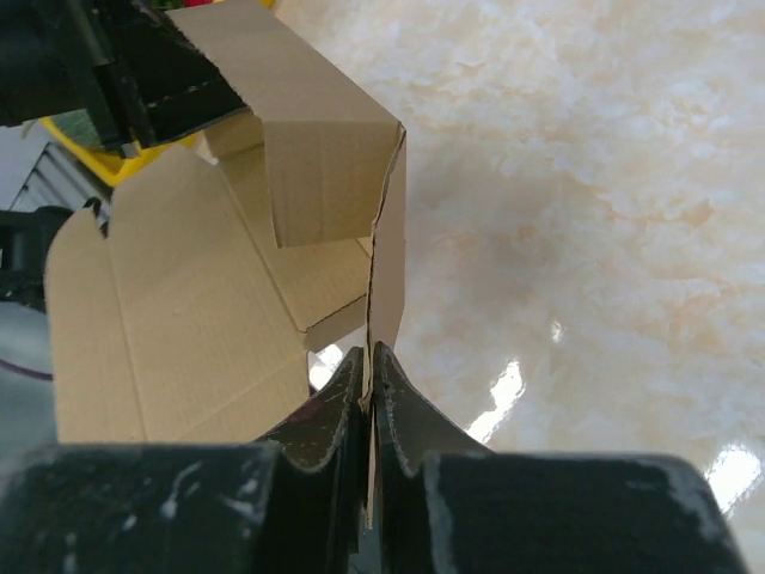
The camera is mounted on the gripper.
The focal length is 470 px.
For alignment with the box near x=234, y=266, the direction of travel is left.
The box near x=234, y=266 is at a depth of 25.6 centimetres.
